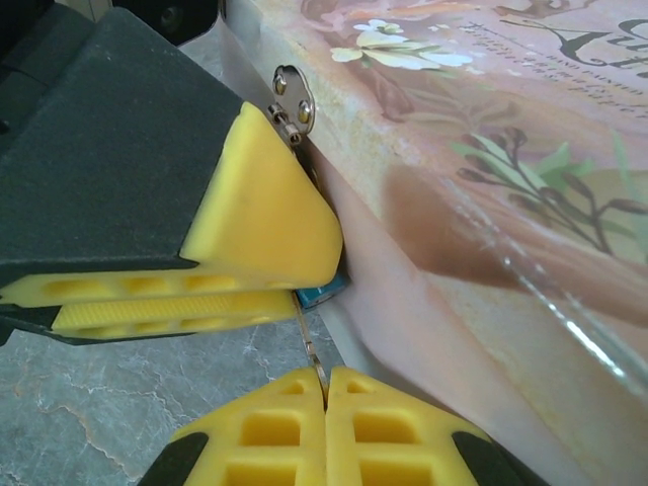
Find which of the spot at <146, 404> and the spot at <289, 426> lies farther from the camera.
=> the spot at <146, 404>
Camera-to-spot at <155, 110> range (millimetres)?
=> 70 mm
How far is the spot at <473, 361> away from the spot at <155, 110> (millimetres)?
=> 70 mm
Tell me: the spot at <173, 27> or the spot at <26, 305>, which is nearer the camera?
=> the spot at <26, 305>
